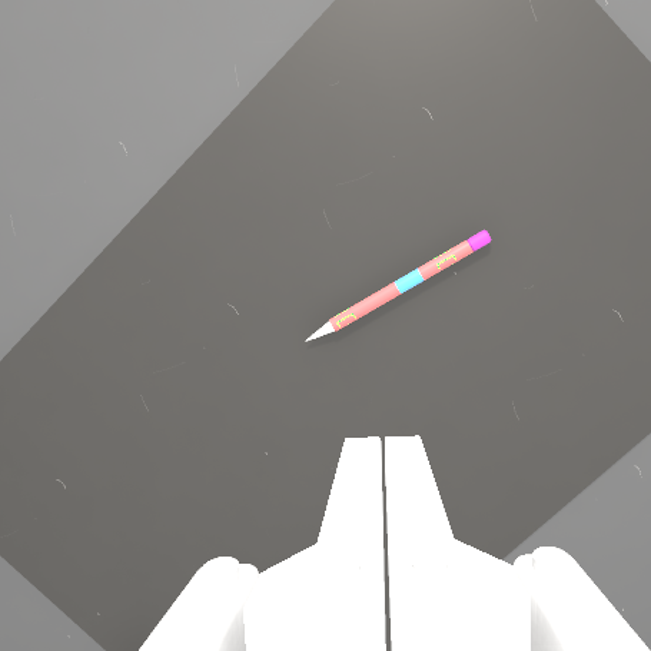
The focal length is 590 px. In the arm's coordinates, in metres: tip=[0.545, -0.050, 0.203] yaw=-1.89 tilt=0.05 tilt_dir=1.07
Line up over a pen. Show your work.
Pen: pixel (404, 284)
Going straight down, the gripper lands at: (400, 303)
Error right in the picture ≈ 0.003 m
Error up in the picture ≈ 0.015 m
Picture right, in the arm's axes = (cos(yaw), sin(yaw)) = (cos(-1.89), sin(-1.89)) = (-0.314, -0.949)
Picture up, in the arm's axes = (-sin(yaw), cos(yaw)) = (0.949, -0.314)
Move = error right · picture right + error up · picture up = 0.003 · (-0.314, -0.949) + 0.015 · (0.949, -0.314) = (0.013, -0.008) m
Goal = tip + move = (0.545, -0.050) + (0.013, -0.008) = (0.558, -0.058) m
Distance to move = √(0.013² + (-0.008)²) = 0.015 m
Lined up already (within 0.02 m)? 0.015 < 0.02, so yes
